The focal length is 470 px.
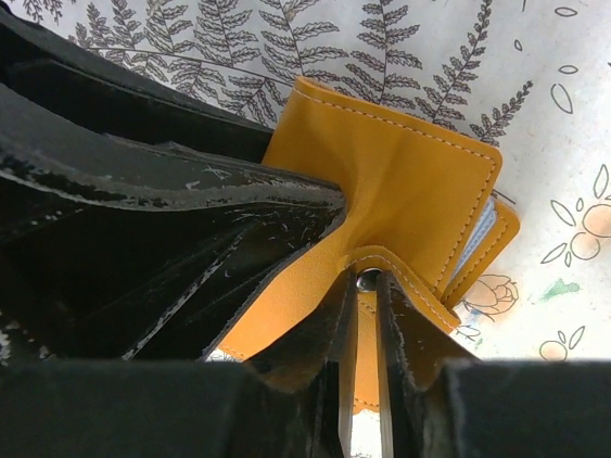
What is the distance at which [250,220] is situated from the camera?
117mm

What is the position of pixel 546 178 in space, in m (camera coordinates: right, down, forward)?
(0.075, -0.016, 0.137)

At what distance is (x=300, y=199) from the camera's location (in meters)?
0.122

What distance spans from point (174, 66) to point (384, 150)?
0.261ft

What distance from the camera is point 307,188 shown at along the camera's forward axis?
0.124 m

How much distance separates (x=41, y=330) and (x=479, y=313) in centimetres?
13.1

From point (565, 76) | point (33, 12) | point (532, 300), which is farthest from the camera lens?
point (33, 12)

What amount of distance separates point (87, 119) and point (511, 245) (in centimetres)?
12.5

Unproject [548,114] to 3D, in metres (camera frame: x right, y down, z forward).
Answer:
(0.072, -0.034, 0.130)

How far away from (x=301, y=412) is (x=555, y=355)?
0.473 feet

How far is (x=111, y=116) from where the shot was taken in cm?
11.2

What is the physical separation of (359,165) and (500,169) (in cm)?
4.1

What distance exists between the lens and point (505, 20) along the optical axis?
0.412ft

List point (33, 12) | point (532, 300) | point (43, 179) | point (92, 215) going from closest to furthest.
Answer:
point (43, 179) → point (92, 215) → point (532, 300) → point (33, 12)

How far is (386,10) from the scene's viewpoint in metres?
0.135

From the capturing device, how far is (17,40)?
9.5cm

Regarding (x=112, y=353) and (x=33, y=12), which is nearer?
(x=112, y=353)

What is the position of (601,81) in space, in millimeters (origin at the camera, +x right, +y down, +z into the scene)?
(84, -42, 122)

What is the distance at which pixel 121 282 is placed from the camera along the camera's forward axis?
4.00 inches

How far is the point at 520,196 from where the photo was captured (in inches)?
5.57

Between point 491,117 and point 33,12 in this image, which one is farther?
point 33,12

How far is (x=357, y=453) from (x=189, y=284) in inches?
5.28

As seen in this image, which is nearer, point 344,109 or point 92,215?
point 92,215
